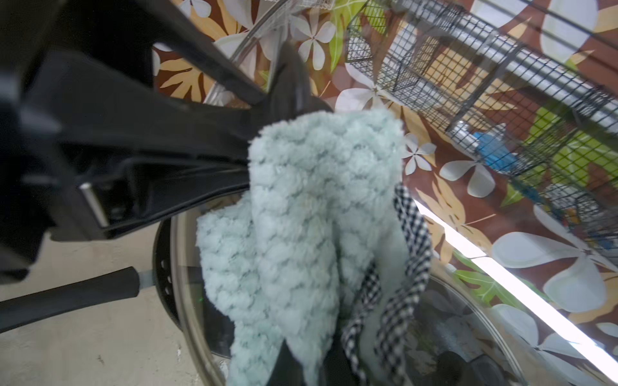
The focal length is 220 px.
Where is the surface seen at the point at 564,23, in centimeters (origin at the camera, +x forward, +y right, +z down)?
(31.8, 37.7, -23.1)

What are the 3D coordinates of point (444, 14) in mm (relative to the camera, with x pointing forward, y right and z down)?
(380, 241, -291)

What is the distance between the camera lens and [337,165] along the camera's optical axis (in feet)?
0.239

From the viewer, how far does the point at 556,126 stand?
1.182ft

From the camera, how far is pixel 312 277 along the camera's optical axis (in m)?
0.068

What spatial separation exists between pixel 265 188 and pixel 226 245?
0.036 m

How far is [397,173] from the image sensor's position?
74mm

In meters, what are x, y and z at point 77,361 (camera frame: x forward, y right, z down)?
(0.268, -0.285, 0.195)

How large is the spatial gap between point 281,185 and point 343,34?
60.6cm

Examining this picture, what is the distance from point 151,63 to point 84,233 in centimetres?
6.4

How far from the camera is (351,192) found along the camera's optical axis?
74 mm

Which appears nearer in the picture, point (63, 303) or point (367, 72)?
point (63, 303)

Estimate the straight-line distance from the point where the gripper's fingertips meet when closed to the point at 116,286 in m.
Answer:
0.270

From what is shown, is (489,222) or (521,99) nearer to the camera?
(521,99)

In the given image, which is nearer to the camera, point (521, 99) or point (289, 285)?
point (289, 285)

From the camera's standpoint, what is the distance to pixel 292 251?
6.8 centimetres

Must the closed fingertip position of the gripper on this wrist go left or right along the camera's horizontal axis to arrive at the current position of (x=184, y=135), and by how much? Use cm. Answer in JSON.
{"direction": "left", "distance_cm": 3.6}

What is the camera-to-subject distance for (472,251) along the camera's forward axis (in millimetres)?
531

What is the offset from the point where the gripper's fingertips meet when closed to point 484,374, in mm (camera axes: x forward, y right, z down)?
(178, 223, 164)

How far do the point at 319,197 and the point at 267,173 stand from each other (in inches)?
0.73

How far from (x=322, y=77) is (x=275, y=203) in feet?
2.111

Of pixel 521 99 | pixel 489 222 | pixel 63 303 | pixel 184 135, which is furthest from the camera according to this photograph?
pixel 489 222

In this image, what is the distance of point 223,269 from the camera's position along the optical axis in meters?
0.089

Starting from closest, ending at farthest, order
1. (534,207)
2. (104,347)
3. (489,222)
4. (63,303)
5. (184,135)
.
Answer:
(184,135) → (63,303) → (104,347) → (534,207) → (489,222)

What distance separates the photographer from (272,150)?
0.221ft

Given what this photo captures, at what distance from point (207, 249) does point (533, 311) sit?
0.726m

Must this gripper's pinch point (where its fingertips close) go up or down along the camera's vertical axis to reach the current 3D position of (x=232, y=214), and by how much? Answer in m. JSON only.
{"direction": "up", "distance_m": 0.042}
